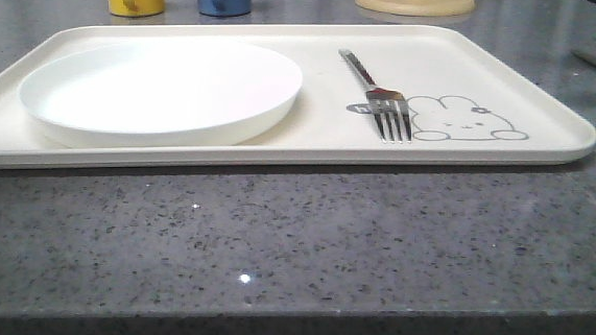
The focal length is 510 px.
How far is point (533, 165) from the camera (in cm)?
27.5
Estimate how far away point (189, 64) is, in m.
0.43
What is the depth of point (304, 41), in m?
0.50
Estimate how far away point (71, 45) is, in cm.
48.9
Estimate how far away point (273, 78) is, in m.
0.39
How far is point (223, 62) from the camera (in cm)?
42.3
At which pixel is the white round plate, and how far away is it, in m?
(68, 97), 0.362 m
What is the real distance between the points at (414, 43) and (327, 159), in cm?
28.1
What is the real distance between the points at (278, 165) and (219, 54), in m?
0.17
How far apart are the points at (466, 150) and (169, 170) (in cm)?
15.6
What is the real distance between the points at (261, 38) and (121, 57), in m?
0.15
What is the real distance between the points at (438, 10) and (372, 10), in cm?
8.0
